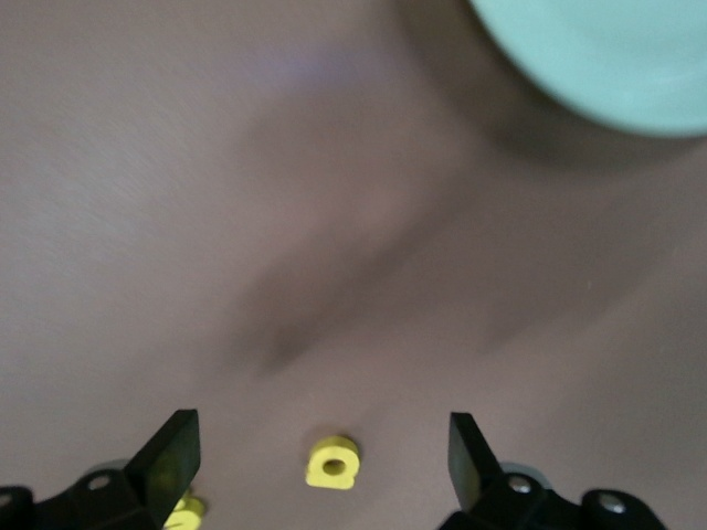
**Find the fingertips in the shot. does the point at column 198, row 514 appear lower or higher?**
lower

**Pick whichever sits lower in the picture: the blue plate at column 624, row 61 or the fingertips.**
the fingertips

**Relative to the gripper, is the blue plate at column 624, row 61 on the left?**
no

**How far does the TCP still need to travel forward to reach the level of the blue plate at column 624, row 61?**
14 mm

